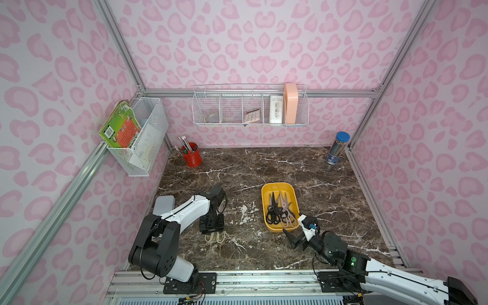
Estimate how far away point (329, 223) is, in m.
0.909
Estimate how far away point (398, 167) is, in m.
0.902
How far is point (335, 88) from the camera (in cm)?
97.4
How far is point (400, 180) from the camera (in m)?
0.886
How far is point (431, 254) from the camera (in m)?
0.738
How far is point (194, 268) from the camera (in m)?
0.657
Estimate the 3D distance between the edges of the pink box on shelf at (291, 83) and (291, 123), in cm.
18.3
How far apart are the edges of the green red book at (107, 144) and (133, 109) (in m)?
0.183
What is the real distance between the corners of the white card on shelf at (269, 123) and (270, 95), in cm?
13.6
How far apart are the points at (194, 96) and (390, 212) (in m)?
1.129
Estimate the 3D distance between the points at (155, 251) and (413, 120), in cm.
107.1
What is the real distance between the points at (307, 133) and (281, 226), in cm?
61.6
